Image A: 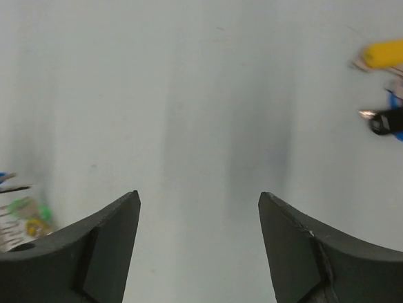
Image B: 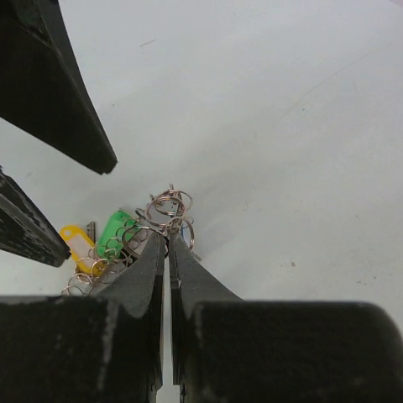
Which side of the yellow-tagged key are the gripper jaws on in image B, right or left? Right
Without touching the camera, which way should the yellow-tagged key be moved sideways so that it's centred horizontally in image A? Left
